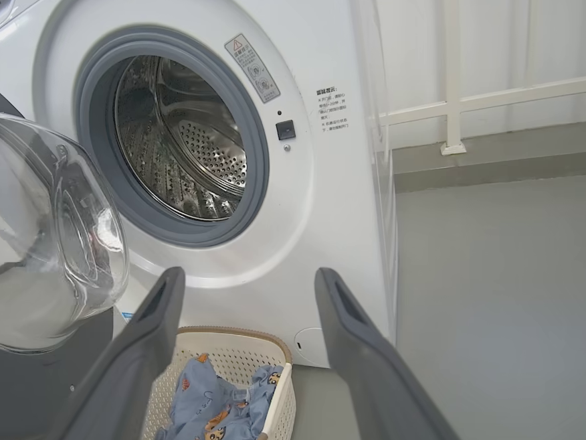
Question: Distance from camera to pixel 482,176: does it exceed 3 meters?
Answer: no

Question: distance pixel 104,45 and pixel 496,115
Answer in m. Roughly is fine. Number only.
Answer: 1.17

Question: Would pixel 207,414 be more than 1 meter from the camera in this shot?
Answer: no

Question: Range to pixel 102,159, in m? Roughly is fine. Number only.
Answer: 0.49

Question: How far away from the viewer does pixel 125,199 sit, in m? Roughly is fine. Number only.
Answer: 0.51

